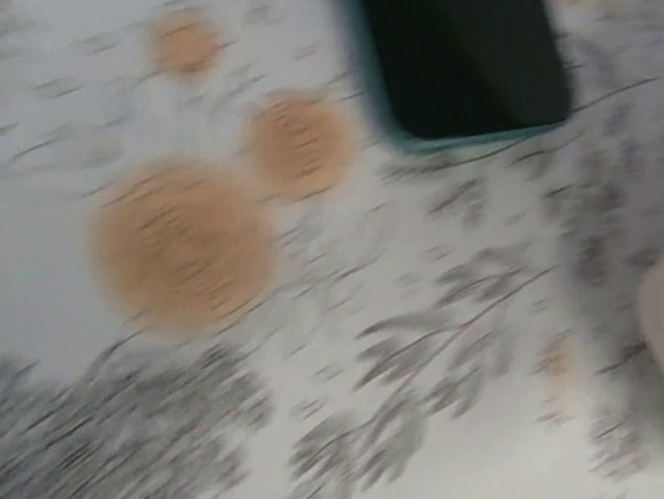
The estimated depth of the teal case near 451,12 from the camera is 21.6 centimetres.
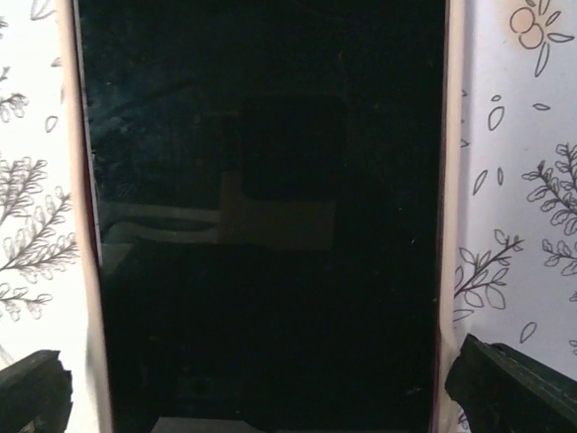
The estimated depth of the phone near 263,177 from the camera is 9.6 centimetres.
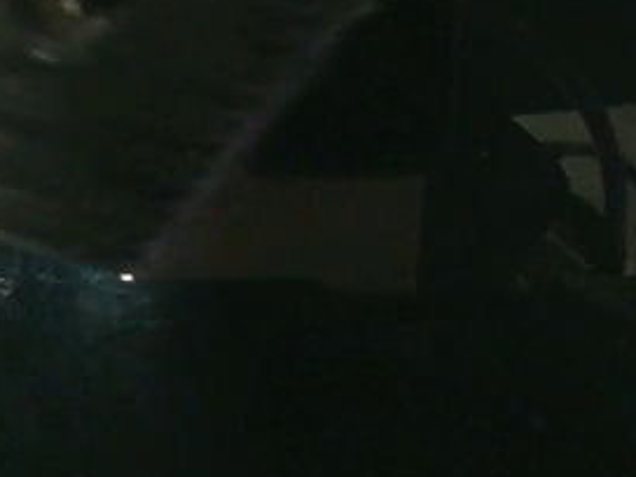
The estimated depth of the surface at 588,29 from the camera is 7.9 centimetres.
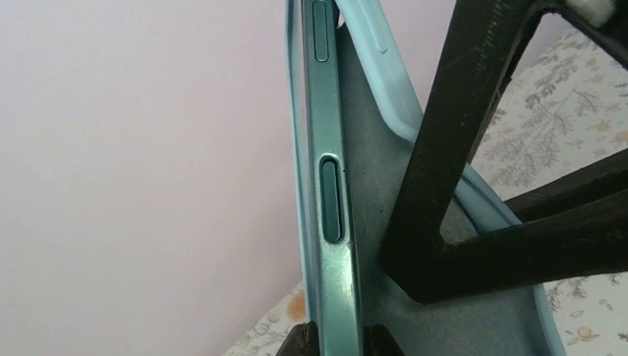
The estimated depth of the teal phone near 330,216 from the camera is 8.3 centimetres.
